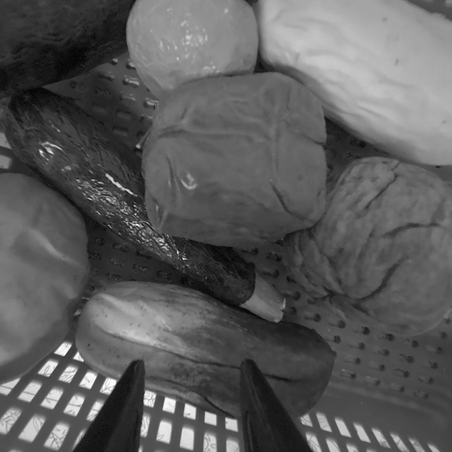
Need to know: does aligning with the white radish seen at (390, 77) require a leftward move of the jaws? No.
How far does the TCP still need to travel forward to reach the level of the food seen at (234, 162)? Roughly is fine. 28 millimetres.
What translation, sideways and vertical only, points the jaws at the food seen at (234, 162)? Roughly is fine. Right 16 millimetres and up 66 millimetres.
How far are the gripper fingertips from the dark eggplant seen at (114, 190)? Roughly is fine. 80 millimetres.
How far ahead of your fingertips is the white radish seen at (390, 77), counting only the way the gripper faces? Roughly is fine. 53 millimetres.
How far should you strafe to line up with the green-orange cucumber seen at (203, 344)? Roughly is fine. Right 6 millimetres.
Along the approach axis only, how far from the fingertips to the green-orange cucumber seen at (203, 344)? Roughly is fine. 22 millimetres.
